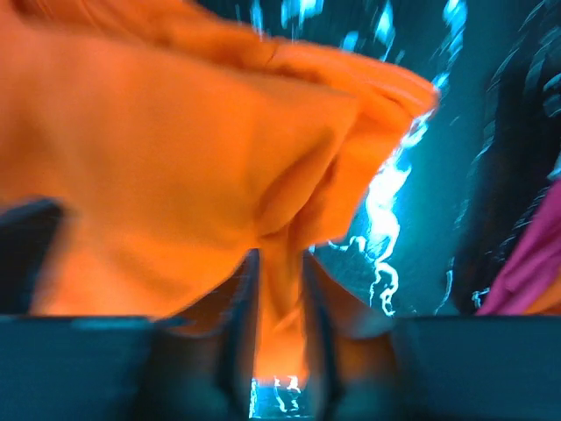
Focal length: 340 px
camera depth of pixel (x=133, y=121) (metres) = 0.161
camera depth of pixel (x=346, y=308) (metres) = 0.085
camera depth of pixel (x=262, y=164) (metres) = 0.170
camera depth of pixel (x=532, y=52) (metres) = 0.189
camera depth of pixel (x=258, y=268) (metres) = 0.135
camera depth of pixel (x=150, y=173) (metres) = 0.171
